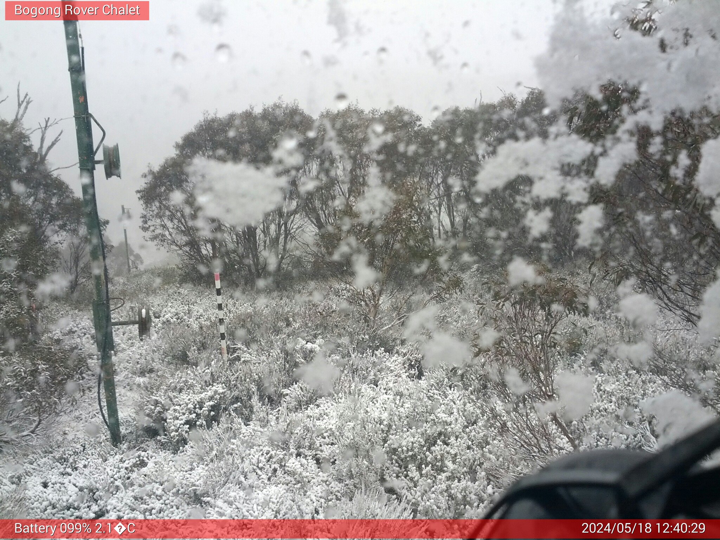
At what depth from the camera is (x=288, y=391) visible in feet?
15.3

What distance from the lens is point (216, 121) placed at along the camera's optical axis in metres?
12.9

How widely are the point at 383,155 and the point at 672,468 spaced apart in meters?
12.4

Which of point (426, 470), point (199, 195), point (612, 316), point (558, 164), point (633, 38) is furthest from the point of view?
point (199, 195)

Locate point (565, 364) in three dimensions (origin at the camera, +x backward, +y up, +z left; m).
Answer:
(-4.94, -1.03, -2.24)

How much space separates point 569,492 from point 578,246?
11.4 m

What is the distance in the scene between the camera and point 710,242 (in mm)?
3111

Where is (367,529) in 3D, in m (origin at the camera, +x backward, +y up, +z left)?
(-2.54, -1.45, -0.04)

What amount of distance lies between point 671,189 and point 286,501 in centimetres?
300

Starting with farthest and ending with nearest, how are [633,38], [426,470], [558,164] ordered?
[558,164] → [426,470] → [633,38]

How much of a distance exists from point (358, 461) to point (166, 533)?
130 cm

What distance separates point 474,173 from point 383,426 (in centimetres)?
1078

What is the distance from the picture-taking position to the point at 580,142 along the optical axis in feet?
10.5

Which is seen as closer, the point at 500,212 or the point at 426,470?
the point at 426,470

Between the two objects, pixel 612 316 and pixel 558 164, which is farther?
pixel 612 316

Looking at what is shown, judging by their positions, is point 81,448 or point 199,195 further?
point 199,195

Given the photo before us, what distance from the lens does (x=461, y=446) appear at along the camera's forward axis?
3.38 metres

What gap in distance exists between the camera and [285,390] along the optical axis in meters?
4.68

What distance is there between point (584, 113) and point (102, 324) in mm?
4040

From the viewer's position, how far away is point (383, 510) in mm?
2674

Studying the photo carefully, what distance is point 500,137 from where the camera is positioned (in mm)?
12633

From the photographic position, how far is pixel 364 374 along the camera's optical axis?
518 cm

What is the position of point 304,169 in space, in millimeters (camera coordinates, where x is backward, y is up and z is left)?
(-12688, 2805, 1538)
